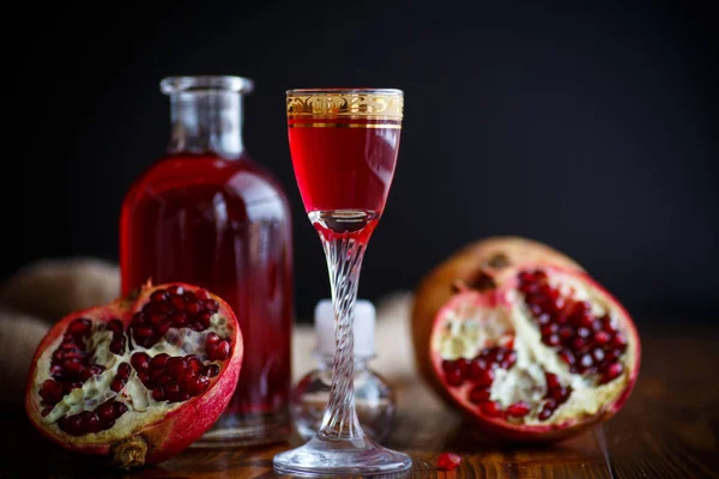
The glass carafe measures 7.7 cm across.
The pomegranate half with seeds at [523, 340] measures 8.6 cm across.
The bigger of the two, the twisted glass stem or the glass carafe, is the glass carafe.
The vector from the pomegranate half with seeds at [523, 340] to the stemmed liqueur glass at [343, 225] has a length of 11.7 cm.
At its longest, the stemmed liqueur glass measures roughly 15.6 cm.
